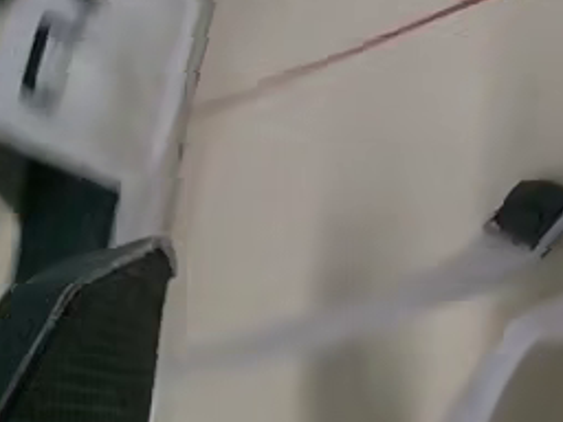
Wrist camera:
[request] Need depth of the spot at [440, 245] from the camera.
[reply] The depth is 8.8in.
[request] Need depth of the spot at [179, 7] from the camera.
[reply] The depth is 14.3in.
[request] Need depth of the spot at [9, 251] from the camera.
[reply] The depth is 18.6in.
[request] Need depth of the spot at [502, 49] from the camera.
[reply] The depth is 8.8in.
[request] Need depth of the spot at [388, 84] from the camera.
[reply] The depth is 10.2in.
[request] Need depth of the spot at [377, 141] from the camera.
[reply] The depth is 10.1in.
